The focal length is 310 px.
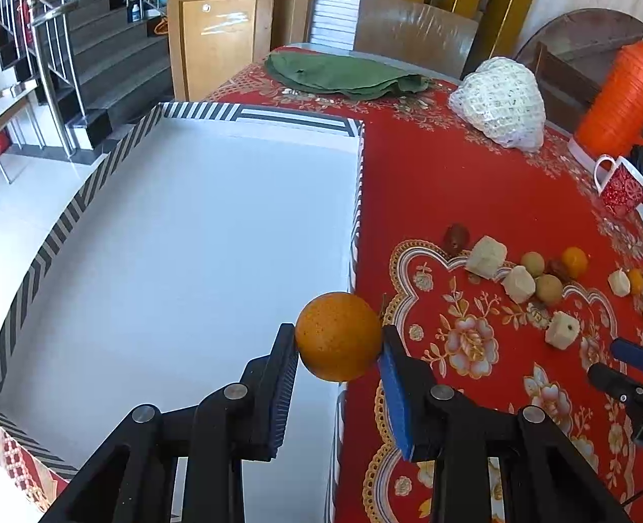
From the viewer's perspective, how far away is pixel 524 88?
1.069ft

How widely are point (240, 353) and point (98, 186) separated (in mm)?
194

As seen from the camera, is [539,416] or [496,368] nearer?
[539,416]

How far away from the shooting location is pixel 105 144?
1.49m

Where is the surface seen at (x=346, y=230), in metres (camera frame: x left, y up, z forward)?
(-0.019, 0.024, 0.239)

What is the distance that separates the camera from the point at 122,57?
5.268ft

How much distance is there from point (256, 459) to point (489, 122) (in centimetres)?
45.8

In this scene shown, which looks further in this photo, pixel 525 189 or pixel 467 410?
pixel 525 189

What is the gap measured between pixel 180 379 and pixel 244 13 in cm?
107.1

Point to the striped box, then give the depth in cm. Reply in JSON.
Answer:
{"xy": [89, 199], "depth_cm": 20.5}

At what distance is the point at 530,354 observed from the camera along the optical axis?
19.4 cm

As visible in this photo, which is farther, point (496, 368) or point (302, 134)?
point (302, 134)

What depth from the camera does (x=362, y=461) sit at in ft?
0.48

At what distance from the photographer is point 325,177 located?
10.72 inches

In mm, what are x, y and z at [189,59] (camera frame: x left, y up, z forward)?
(506, 756, 909)

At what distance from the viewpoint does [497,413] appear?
0.07 meters

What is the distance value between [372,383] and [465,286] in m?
0.11

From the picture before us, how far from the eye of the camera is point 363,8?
29.07 inches
